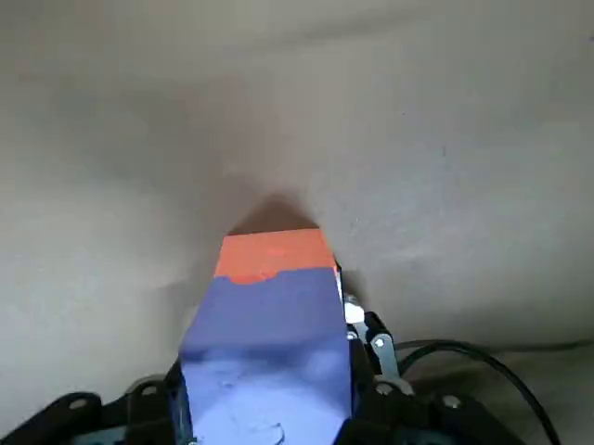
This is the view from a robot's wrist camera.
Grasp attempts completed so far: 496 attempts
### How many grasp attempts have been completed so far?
496 attempts

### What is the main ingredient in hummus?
Chickpeas

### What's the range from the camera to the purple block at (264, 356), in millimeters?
about 115 millimeters

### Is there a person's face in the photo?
No, there is no face in the photo.

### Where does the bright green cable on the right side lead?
The cable on the right is black, not green, and it runs out of view at the edge of the photo.

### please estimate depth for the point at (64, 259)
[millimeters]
about 232 millimeters

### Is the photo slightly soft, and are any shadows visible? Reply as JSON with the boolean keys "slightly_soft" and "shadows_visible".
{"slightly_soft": true, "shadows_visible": true}

